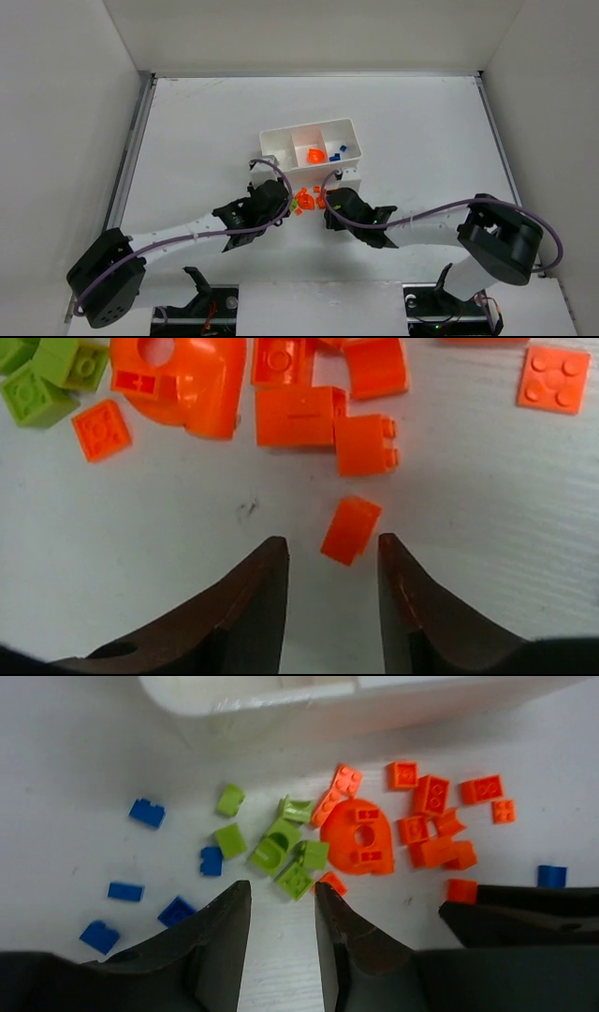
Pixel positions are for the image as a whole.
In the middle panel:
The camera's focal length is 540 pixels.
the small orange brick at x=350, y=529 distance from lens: 15 centimeters
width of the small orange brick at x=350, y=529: 1 centimeter
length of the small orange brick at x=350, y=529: 2 centimeters
